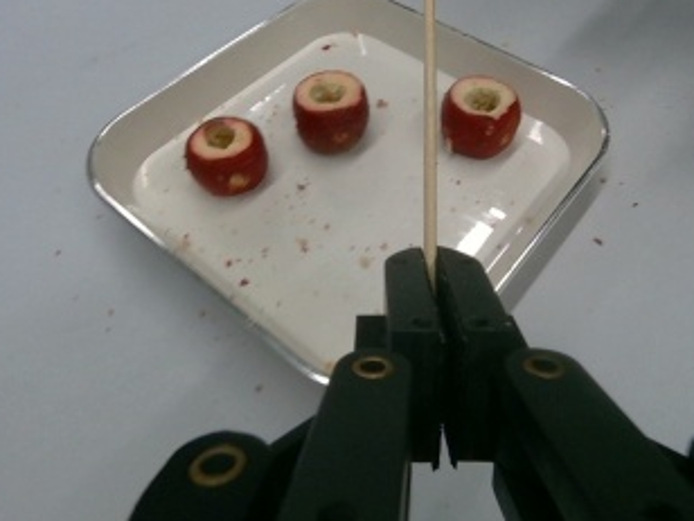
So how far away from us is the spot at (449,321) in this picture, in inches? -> The camera is 3.2 inches from the spot at (449,321).
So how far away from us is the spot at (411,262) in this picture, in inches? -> The camera is 3.8 inches from the spot at (411,262).
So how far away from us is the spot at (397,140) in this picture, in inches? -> The camera is 7.7 inches from the spot at (397,140).
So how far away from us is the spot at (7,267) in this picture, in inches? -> The camera is 7.0 inches from the spot at (7,267).
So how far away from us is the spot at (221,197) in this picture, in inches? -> The camera is 7.3 inches from the spot at (221,197).
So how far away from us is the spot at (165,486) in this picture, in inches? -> The camera is 2.1 inches from the spot at (165,486).
